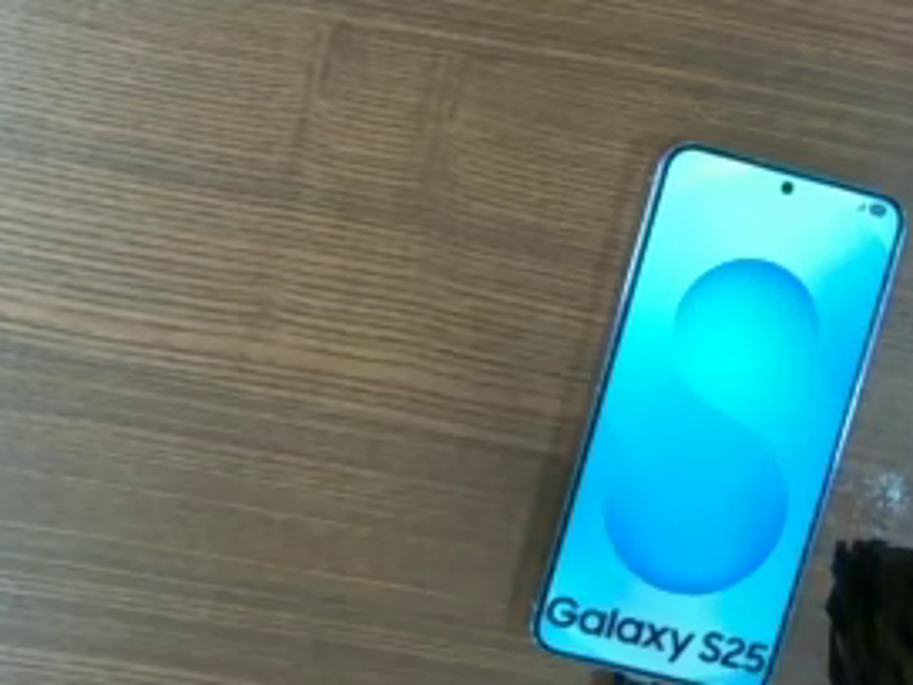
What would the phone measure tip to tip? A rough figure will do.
It comes to about 14 cm.
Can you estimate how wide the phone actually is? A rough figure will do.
The phone: about 7 cm.
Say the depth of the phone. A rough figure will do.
Looks like 30 cm.
